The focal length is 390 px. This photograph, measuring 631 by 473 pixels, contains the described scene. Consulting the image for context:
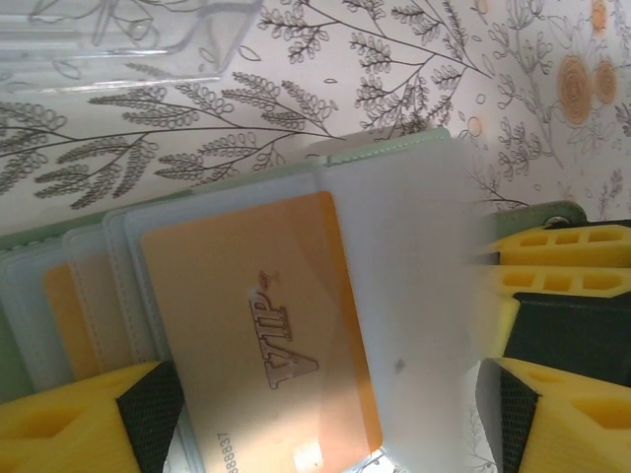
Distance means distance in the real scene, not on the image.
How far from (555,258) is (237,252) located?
0.389 feet

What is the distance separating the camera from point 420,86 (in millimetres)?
152

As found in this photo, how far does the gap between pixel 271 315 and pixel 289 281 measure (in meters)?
0.011

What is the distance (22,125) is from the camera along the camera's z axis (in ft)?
0.281

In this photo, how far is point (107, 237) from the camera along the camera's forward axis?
0.090 metres

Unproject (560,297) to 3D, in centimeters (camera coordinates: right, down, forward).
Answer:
(7.3, 1.8, 11.5)

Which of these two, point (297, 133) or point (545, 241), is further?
point (545, 241)

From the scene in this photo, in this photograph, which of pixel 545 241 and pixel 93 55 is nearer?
pixel 93 55

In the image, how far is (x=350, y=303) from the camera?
0.120m

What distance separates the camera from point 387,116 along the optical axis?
0.471ft

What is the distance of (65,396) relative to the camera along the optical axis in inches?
2.82

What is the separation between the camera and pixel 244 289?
102mm

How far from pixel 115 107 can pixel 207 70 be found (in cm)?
2.7

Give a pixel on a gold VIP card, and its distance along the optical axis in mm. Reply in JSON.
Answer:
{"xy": [266, 335], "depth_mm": 105}

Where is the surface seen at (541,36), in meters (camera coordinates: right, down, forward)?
(0.116, -0.104, 0.198)

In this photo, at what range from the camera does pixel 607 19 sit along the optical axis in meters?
0.237

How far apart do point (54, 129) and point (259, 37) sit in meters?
0.062

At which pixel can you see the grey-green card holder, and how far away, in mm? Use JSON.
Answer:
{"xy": [394, 148], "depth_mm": 139}

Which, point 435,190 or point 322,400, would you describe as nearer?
point 322,400
